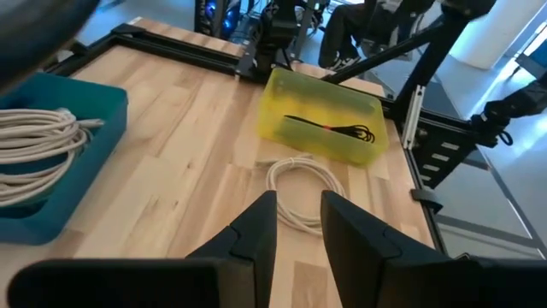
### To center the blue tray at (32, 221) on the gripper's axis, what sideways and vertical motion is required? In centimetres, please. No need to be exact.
26 left; 10 down

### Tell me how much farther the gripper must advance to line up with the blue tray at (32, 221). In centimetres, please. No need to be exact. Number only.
14

